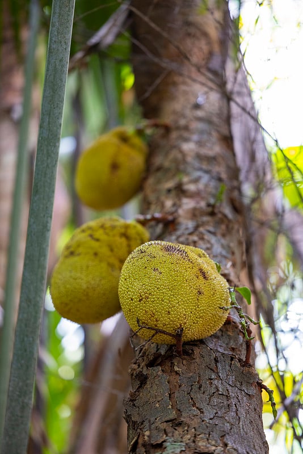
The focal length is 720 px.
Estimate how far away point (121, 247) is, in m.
1.753
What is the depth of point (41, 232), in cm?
137.5
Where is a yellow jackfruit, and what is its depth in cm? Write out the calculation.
Location: (173, 291)
Opposite edges: (122, 269), (226, 315)
Size in the image = √((226 − 122)² + (315 − 269)²) = 114 px
Physical size ≈ 22.0 cm
Depth = focal length × physical size ÷ size in the image = 720 × 22.0 ÷ 114 = 138.9 cm
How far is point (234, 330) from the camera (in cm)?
153.0
